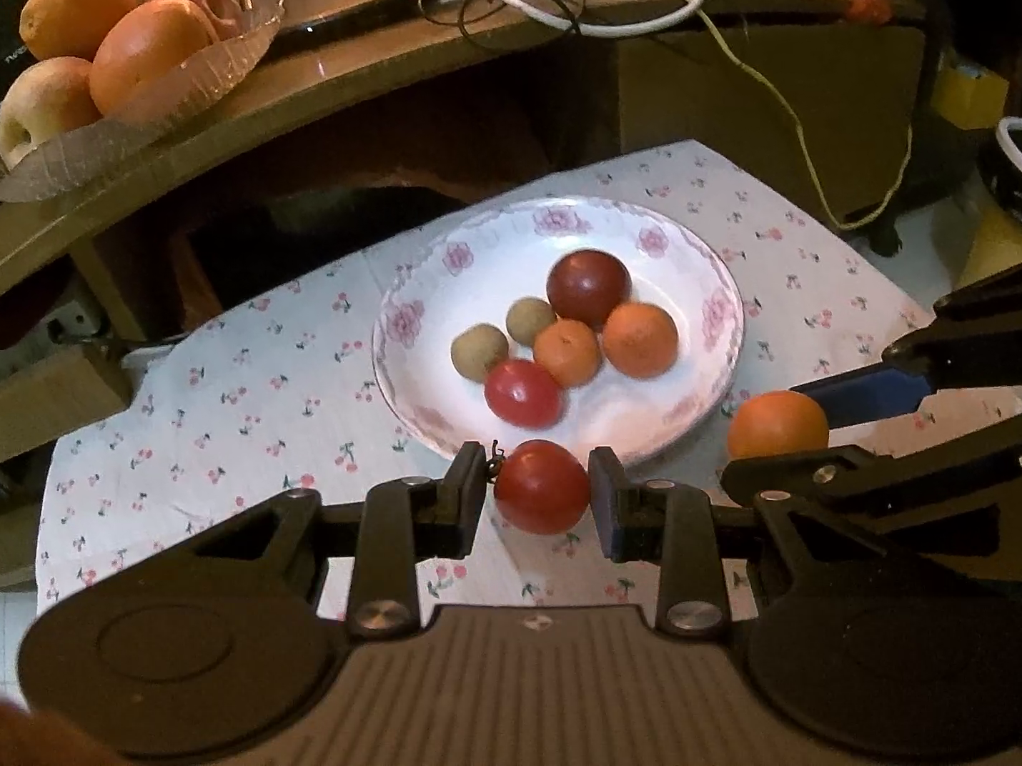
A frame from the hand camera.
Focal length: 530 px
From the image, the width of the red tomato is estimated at 3cm.
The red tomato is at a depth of 14cm.
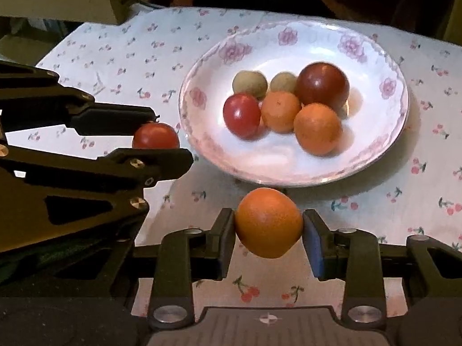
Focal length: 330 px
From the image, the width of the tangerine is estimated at 3cm.
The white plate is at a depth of 25cm.
